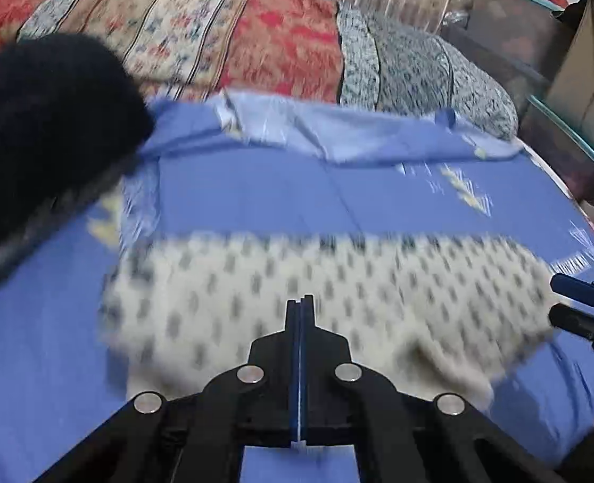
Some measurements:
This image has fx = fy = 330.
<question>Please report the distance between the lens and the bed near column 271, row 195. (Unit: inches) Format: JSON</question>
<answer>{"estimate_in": 17.7}</answer>
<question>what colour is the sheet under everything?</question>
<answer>blue</answer>
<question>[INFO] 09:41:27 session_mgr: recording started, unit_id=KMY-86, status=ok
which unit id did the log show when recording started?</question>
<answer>The log shows unit id KMY-86.</answer>
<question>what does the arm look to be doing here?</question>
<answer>probably handling or folding cloth</answer>
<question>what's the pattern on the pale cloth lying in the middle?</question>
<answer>small dark spots</answer>
